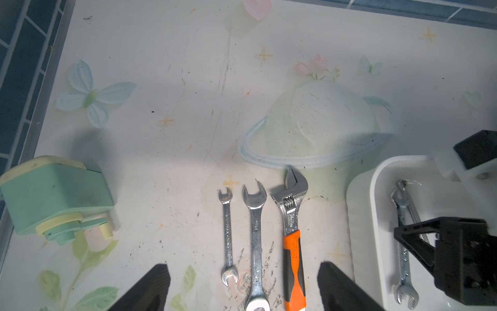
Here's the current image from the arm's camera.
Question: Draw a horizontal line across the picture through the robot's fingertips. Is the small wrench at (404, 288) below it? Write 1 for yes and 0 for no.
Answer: 1.

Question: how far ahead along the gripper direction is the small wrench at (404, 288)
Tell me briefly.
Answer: Looks like 8.4cm.

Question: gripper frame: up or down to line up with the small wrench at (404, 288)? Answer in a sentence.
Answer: To aim directly at the small wrench at (404, 288), the end effector must shift, in its own frame, down.

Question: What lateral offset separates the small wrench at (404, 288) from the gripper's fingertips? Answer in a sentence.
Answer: It comes to 23.1cm to the right.

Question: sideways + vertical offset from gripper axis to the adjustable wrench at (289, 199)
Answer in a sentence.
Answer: It's 6.7cm to the right and 6.8cm down in the gripper's frame.

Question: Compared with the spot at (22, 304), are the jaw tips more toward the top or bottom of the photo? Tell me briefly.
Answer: The jaw tips are closer to the top edge than the spot at (22, 304).

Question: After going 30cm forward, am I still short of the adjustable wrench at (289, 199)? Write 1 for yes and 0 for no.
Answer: 0

